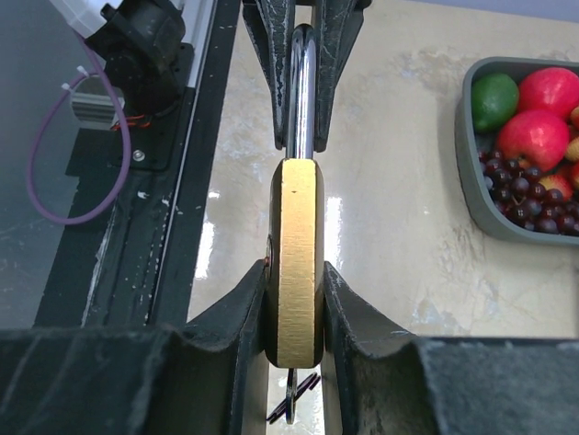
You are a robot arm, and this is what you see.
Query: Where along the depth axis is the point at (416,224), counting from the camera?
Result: 44.2 cm.
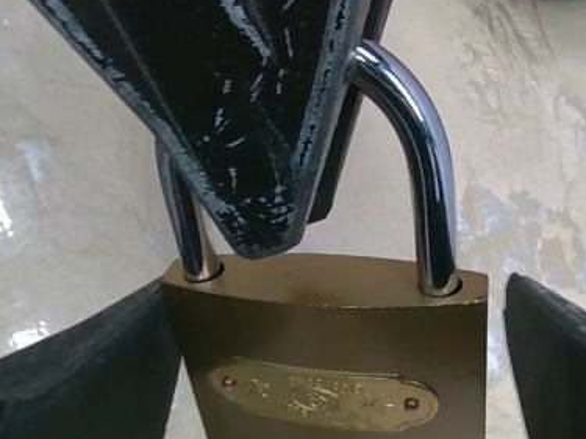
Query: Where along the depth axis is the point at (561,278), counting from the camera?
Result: 32.1 cm.
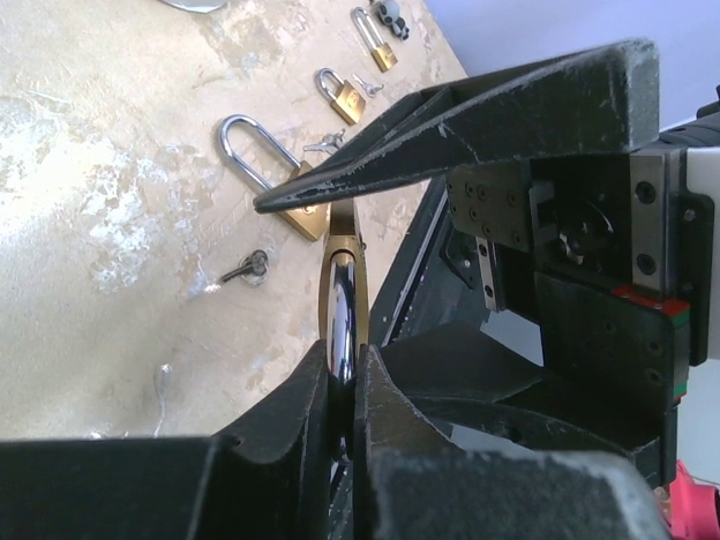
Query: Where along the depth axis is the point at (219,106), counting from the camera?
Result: 35.3 cm.
